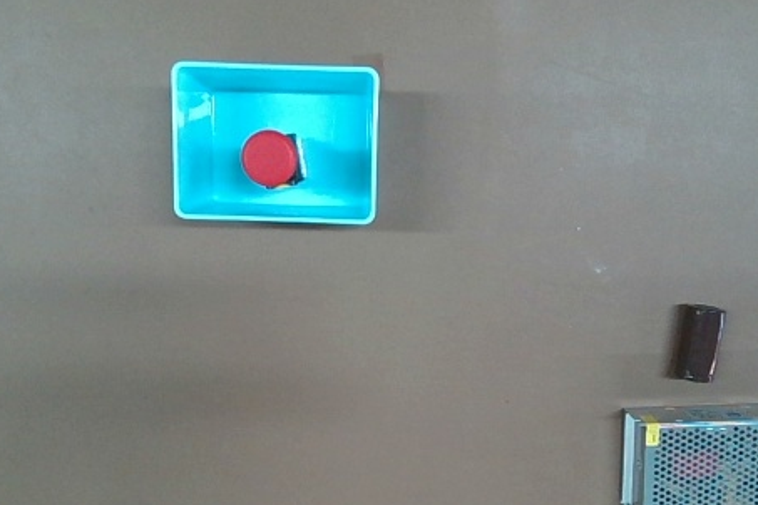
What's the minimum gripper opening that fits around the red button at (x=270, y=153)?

3.9 cm

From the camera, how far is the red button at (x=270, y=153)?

44.5 cm

